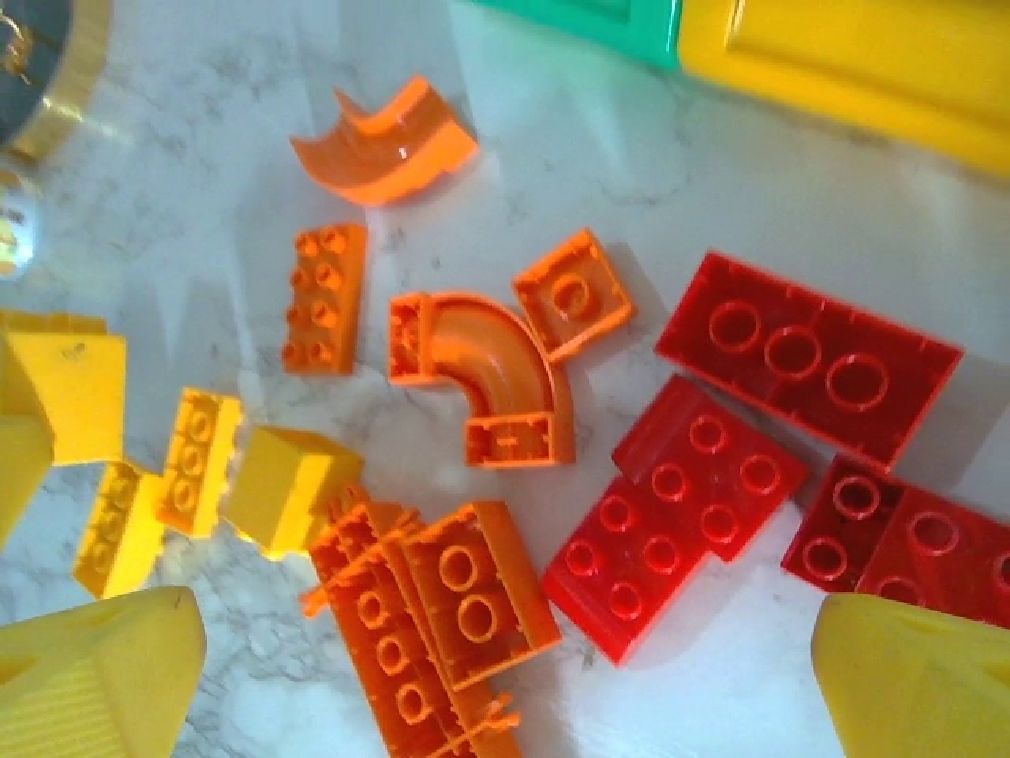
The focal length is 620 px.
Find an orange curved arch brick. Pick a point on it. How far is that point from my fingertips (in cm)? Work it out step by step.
Where the fingertips would meet: pixel (508, 623), depth ≈ 9.3 cm
Orange curved arch brick: pixel (376, 158), depth ≈ 24.9 cm
Forward = object depth - fingertip depth = 24.9 - 9.3 = 15.6 cm
Right of the fingertips ≈ -5.2 cm
Down from the fingertips ≈ -12.7 cm
Straight-line distance = √(forward² + right² + down²) = √(15.6² + (-5.2)² + (-12.7)²) = 20.8 cm
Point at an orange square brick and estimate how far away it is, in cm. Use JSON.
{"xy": [573, 296], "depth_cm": 20.1}
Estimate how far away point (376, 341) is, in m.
0.253
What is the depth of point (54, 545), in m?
0.350
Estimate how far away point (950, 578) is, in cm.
13.2
